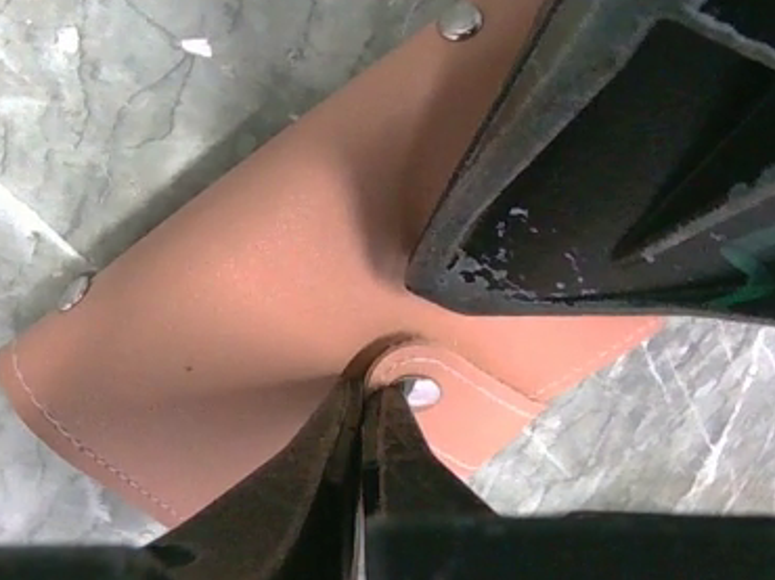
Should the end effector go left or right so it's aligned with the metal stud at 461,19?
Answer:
Right
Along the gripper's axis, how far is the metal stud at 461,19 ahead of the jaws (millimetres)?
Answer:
29 mm
